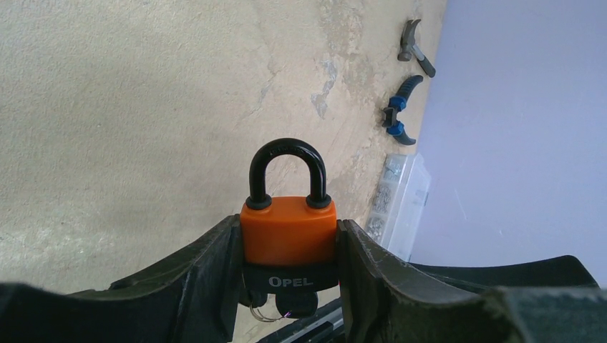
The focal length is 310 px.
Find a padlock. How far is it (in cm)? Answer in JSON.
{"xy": [287, 223], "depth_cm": 12.6}
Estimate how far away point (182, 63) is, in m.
0.188
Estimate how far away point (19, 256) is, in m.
0.143
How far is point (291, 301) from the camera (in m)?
0.141
